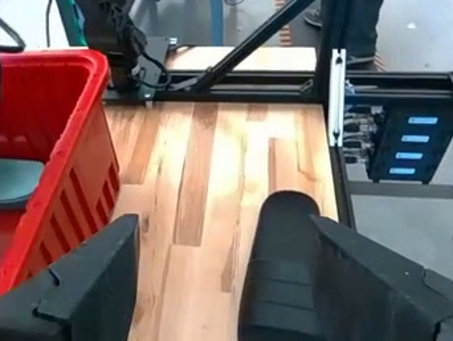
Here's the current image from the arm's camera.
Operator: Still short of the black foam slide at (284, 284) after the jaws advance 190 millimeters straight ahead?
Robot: Yep
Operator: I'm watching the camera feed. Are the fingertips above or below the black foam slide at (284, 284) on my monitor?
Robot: Above
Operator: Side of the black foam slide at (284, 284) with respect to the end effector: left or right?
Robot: right
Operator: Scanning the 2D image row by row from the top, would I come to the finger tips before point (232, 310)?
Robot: Yep
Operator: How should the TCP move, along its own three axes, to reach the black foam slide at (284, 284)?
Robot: Right 90 millimeters, down 225 millimeters and forward 292 millimeters
